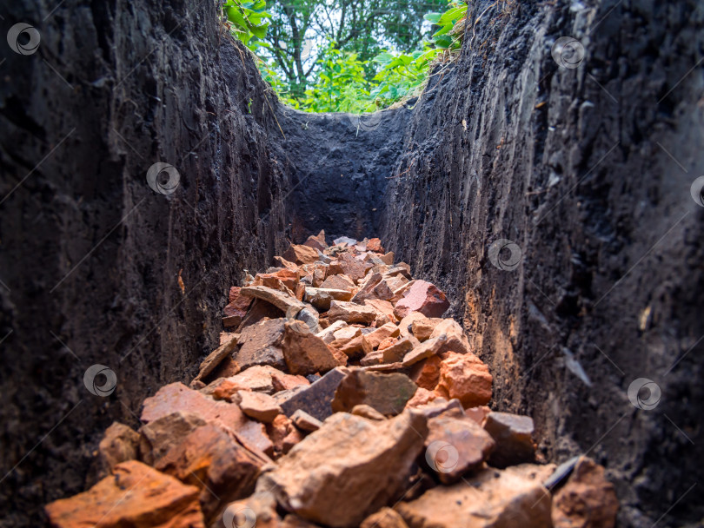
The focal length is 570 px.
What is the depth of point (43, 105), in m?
0.473
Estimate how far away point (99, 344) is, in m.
0.520
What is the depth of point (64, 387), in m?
0.486
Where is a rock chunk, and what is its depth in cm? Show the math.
Location: (207, 413)
Endpoints: (151, 396), (271, 445)
Apparent size = √((271 − 151)² + (445 − 396)²) = 130 px
Actual size ≈ 13.0 cm
Distance from the camera = focal length × actual size ÷ apparent size = 570 × 13.0 ÷ 130 = 57.0 cm
